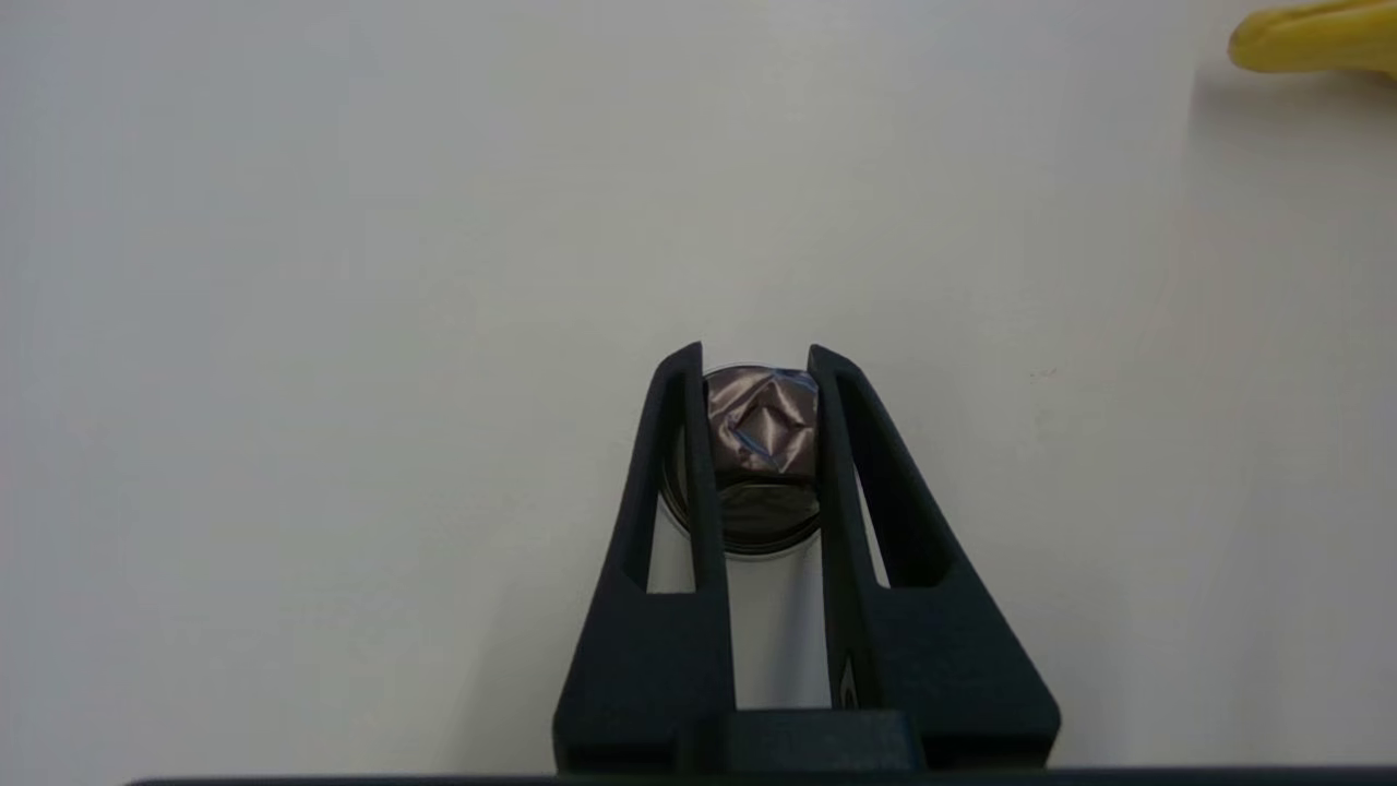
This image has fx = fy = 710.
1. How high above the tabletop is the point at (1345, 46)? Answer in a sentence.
Measured up from the tabletop, the point at (1345, 46) is at 21 mm.
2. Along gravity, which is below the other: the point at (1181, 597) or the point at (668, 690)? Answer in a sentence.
Of the point at (1181, 597) and the point at (668, 690), the point at (1181, 597) is lower.
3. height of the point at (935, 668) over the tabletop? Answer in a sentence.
The point at (935, 668) is 64 mm above the tabletop.
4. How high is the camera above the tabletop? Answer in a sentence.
The lens's height over the tabletop is 137 mm.
